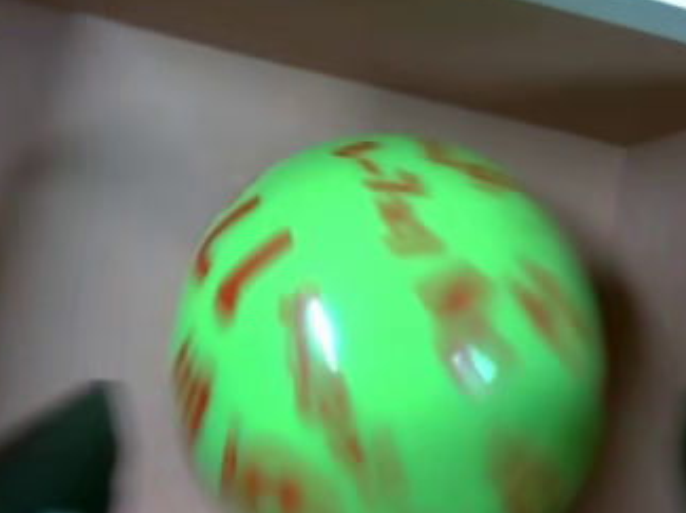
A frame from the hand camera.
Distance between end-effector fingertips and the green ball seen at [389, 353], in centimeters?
About 1 cm
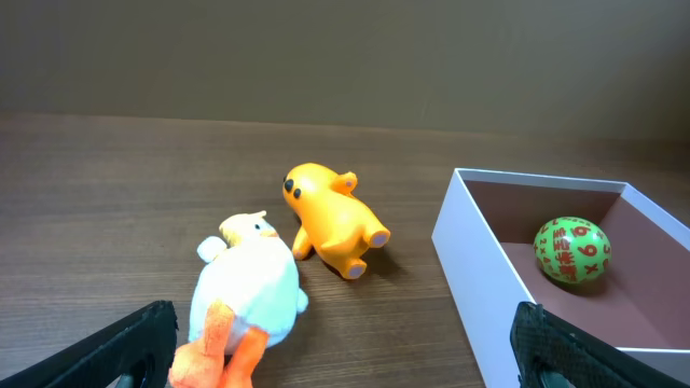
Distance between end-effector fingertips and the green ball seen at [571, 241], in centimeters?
About 31 cm
